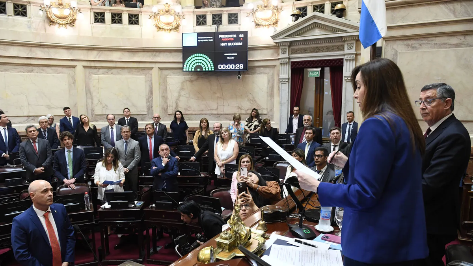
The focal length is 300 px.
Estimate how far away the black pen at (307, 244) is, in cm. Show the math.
Opposite edges: (294, 239), (317, 247)
Physical size across the view ≈ 14.0 cm
Apparent size = √((317 − 294)² + (247 − 239)²) = 24 px
Distance from the camera = focal length × physical size ÷ apparent size = 300 × 14.0 ÷ 24 = 175.0 cm
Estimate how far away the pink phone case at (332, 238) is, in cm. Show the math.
Opposite edges: (322, 236), (340, 240)
Physical size across the view ≈ 11.8 cm
Apparent size = √((340 − 322)² + (240 − 236)²) = 18 px
Distance from the camera = focal length × physical size ÷ apparent size = 300 × 11.8 ÷ 18 = 196.7 cm
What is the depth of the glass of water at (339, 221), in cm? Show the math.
Opposite edges: (339, 207), (336, 235)
Physical size across the view ≈ 19.6 cm
Apparent size = √((339 − 336)² + (235 − 207)²) = 28 px
Distance from the camera = focal length × physical size ÷ apparent size = 300 × 19.6 ÷ 28 = 210.0 cm
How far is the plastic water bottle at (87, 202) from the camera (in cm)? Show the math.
Opposite edges: (86, 192), (88, 210)
Physical size across the view ≈ 28.5 cm
Apparent size = √((88 − 86)² + (210 − 192)²) = 18 px
Distance from the camera = focal length × physical size ÷ apparent size = 300 × 28.5 ÷ 18 = 475.0 cm
